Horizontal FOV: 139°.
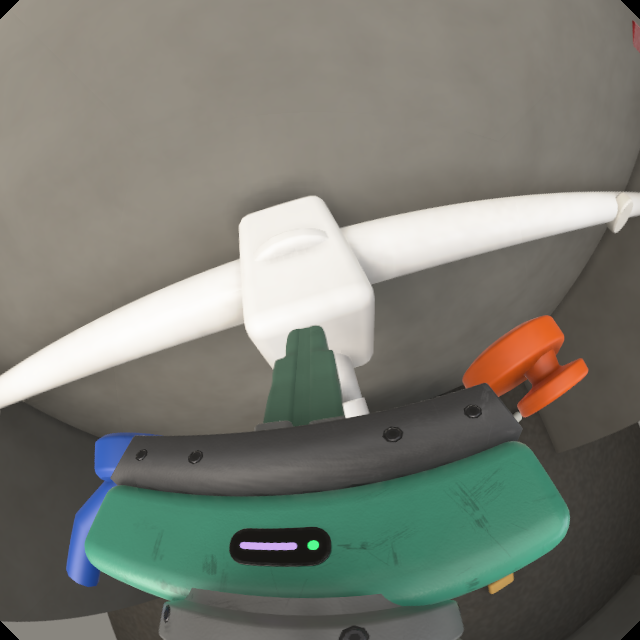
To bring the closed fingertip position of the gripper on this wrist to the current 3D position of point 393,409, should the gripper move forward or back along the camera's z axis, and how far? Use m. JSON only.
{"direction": "back", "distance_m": 0.090}

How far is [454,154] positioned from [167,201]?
17.85 inches

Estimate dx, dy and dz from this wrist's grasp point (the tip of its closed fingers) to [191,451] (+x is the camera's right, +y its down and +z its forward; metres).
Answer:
(-0.028, 0.023, -0.092)

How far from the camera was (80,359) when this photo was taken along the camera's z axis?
26.7cm

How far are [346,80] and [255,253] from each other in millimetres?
252

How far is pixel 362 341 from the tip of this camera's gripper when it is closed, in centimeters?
12.3

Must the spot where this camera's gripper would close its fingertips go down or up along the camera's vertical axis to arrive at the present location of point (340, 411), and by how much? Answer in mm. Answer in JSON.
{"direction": "down", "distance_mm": 17}

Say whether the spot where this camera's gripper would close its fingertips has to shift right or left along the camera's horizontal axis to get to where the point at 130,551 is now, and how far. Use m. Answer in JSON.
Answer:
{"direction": "left", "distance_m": 0.034}

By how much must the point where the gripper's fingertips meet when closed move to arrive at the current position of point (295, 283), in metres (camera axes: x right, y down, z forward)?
(-0.015, -0.045, 0.077)

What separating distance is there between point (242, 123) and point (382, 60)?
0.199 meters

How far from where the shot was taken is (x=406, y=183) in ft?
1.236

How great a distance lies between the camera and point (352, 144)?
309 millimetres

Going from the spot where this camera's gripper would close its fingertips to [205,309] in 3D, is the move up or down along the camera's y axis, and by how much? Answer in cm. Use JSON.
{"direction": "up", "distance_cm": 2.4}

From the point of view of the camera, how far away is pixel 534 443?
124.5 centimetres

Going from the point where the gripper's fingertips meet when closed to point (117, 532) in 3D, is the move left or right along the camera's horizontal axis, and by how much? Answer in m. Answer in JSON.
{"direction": "left", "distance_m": 0.041}

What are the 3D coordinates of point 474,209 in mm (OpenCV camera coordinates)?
(199, -142, 280)

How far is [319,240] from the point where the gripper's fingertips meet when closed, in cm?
13.7

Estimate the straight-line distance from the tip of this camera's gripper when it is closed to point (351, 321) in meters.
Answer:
0.087

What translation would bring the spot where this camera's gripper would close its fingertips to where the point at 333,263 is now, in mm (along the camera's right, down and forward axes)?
(19, -64, 84)

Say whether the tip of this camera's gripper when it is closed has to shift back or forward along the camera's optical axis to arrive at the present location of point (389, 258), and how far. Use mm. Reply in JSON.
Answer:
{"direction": "forward", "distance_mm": 125}
